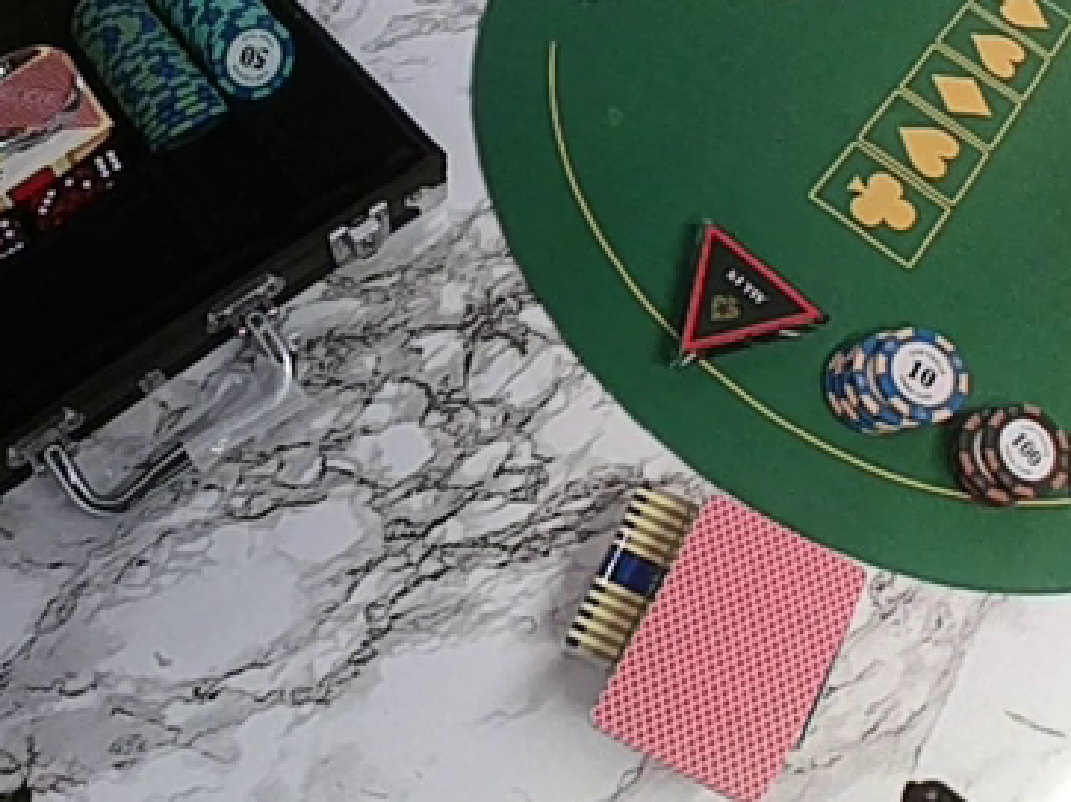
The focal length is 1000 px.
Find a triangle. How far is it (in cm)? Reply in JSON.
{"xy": [744, 302], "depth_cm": 38.7}
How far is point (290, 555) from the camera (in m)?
0.363
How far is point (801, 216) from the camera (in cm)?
41.6
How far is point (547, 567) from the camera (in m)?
0.357
